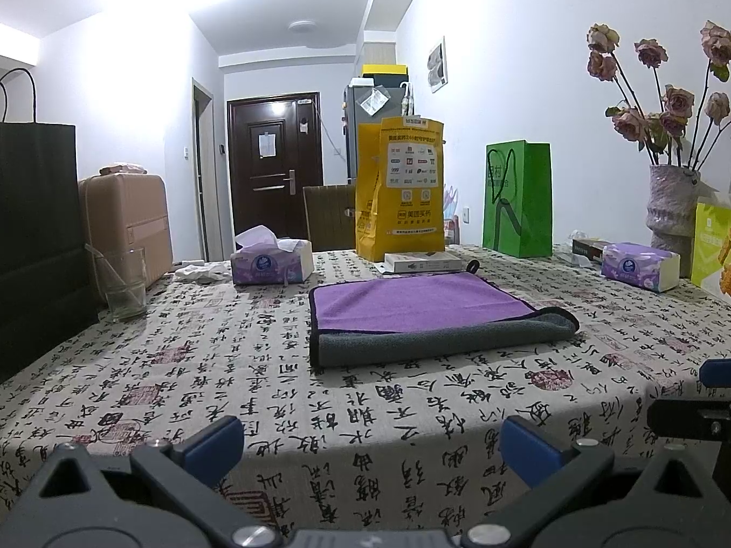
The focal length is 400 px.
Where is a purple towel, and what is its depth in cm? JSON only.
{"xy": [418, 303], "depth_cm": 54.8}
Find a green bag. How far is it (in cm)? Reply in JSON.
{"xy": [517, 213], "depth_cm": 84.9}
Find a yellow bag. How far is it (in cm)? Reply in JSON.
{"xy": [400, 164], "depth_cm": 77.1}
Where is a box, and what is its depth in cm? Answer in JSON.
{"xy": [643, 266], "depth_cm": 58.8}
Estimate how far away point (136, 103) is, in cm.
238.1
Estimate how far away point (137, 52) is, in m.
2.25
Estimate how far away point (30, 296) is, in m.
0.38
